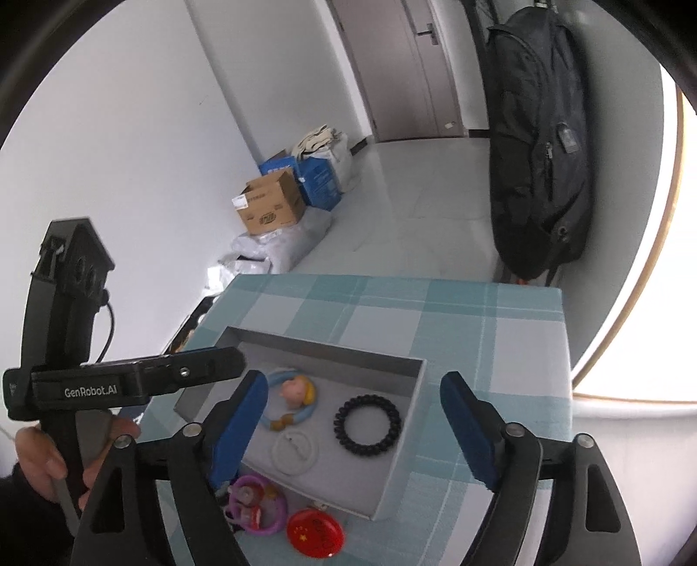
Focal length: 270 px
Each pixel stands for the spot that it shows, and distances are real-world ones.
Next, the distance between pixel <408, 285> and pixel <207, 255>.
1076 mm
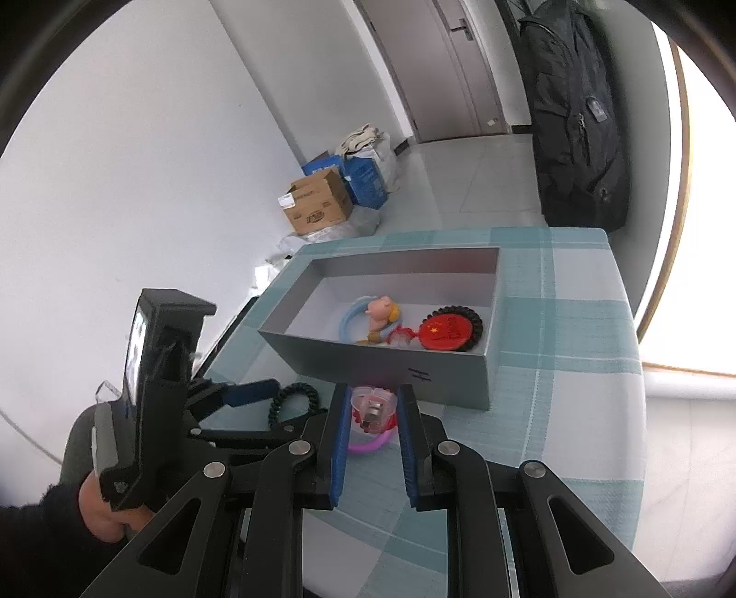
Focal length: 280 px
Next, the distance between pixel <354, 258> and pixel <390, 129>.
2341 mm
